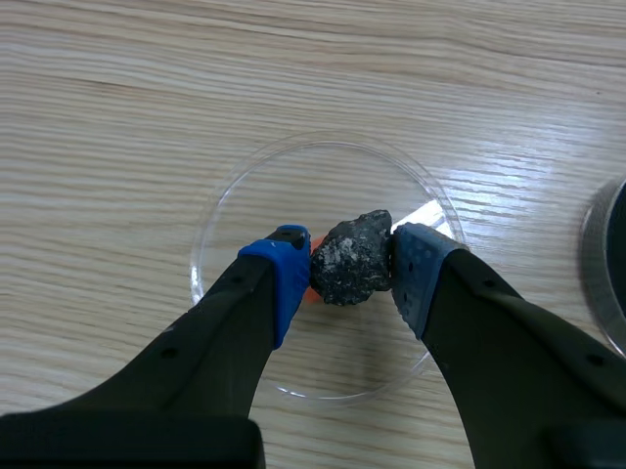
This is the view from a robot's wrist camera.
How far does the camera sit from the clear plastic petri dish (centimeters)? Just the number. 13.1
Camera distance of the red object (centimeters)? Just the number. 13.3
